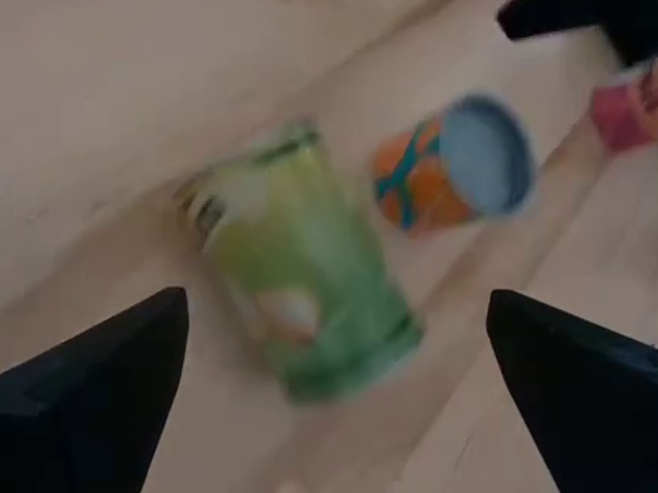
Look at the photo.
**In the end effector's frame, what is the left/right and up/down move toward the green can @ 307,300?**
Left by 0.9 cm, down by 3.0 cm

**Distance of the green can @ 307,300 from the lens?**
17.8 cm

